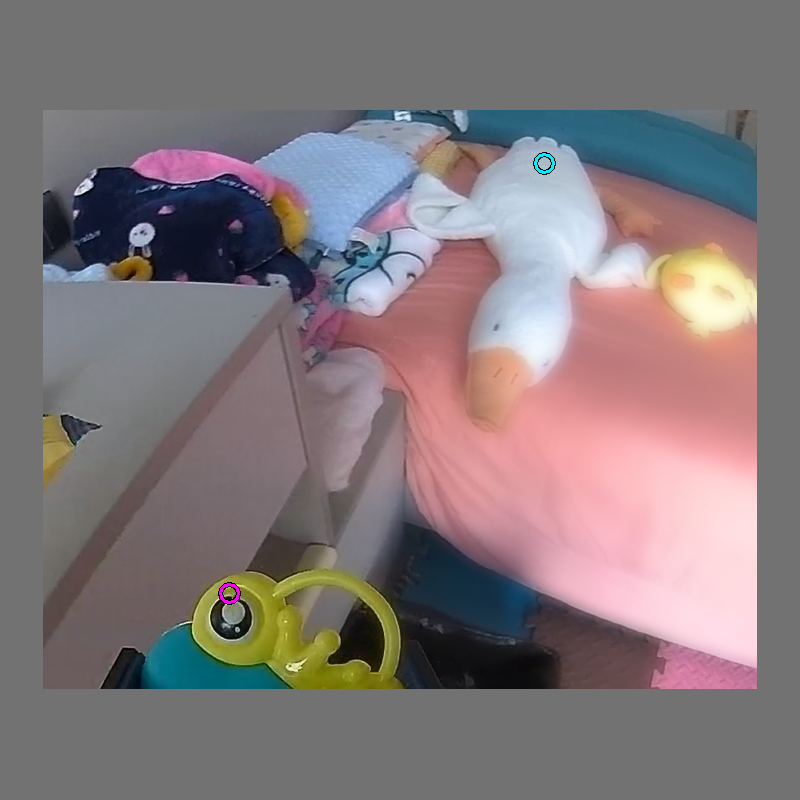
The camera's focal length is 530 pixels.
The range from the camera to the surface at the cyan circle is 39 inches.
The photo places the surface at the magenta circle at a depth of 4 inches.
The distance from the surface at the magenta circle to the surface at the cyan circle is 43 inches.
